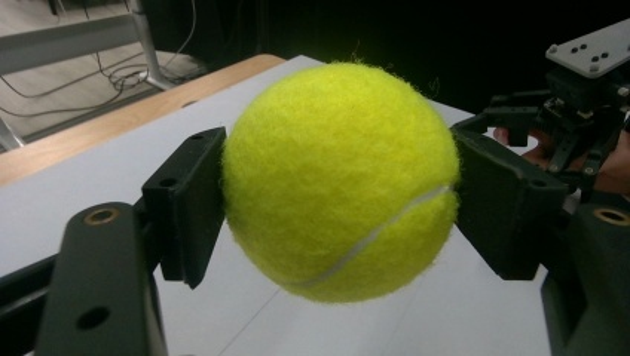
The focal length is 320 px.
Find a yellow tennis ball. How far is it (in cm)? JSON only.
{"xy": [342, 162], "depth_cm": 7.7}
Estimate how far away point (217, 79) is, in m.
0.602
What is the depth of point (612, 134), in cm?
27.0
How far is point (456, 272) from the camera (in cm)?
29.1
